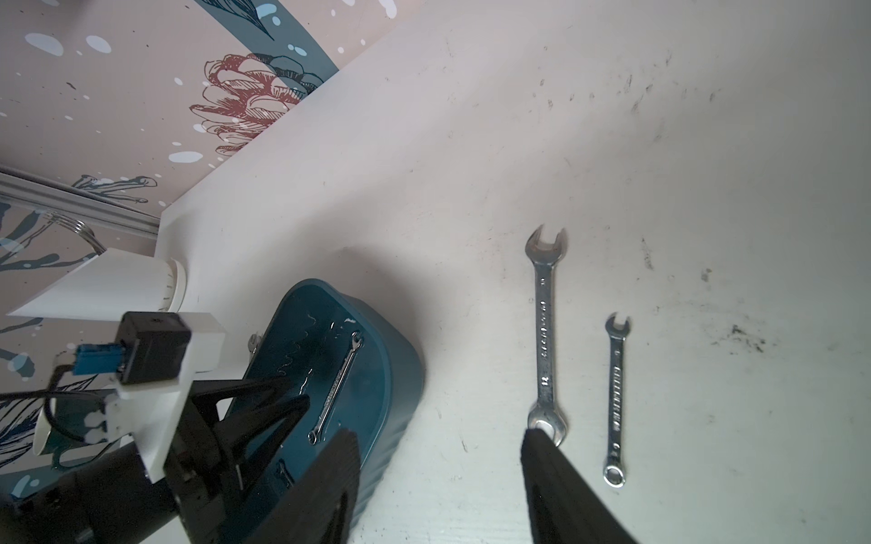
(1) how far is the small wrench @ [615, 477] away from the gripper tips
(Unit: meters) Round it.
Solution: 0.17 m
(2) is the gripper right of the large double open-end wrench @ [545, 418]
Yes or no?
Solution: No
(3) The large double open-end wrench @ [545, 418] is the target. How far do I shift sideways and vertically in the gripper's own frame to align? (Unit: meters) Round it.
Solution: Right 0.08 m; down 0.10 m
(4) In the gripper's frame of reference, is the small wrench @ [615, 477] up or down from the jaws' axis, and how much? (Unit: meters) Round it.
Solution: Down 0.11 m
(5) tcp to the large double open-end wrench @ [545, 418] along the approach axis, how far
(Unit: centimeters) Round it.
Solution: 9 cm
